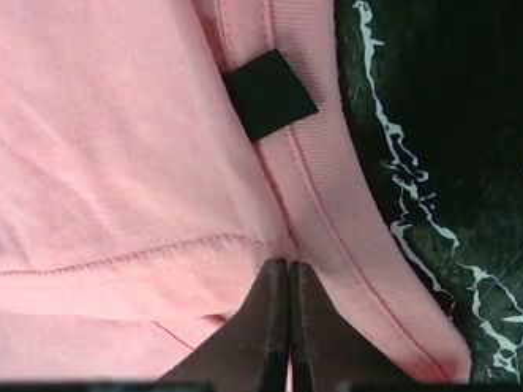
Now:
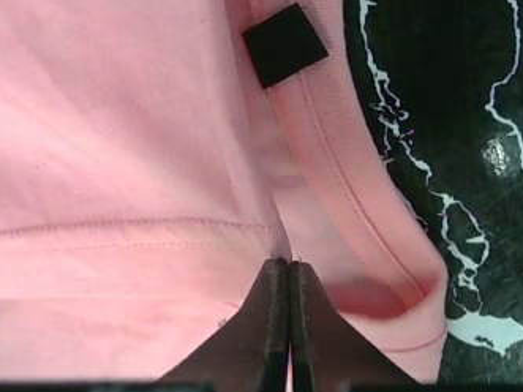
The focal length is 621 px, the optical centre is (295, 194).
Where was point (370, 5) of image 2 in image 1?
[376, 45]
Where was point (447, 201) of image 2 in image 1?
[479, 275]
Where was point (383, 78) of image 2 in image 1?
[396, 132]
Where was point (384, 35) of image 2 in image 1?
[395, 81]
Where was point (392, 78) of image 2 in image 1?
[407, 132]
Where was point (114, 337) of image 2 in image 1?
hidden
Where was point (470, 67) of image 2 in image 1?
[506, 121]
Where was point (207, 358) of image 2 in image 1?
on the gripper
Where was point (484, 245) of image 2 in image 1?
out of view
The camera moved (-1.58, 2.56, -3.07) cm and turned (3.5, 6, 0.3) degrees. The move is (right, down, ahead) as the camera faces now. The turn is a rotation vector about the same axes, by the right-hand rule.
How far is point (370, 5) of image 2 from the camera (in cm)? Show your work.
Match in image 1: (376, 45)
Lens distortion: small
With the camera's turn undone = (376, 45) rotated by (-3.5, -6, -0.3) degrees = (309, 85)
Disparity in y = 85 - 5 = 80 px
Pixels from centre = 85 - 194 = -109 px
Depth = (focal length * move down - pixels from centre * move ahead) / disparity = (621 * 2.56 - (-109) * (-3.07)) / 80 = (1589.76 - 334.63) / 80 = 1255.13 / 80 = 15.7 cm
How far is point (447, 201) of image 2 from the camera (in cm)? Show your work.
Match in image 1: (479, 275)
Lens distortion: small
With the camera's turn undone = (479, 275) rotated by (-3.5, -6, -0.3) degrees = (412, 311)
Disparity in y = 311 - 201 = 110 px
Pixels from centre = 311 - 194 = 117 px
Depth = (focal length * move down - pixels from centre * move ahead) / disparity = (621 * 2.56 - 117 * (-3.07)) / 110 = (1589.76 - (-359.19)) / 110 = 1948.95 / 110 = 17.7 cm
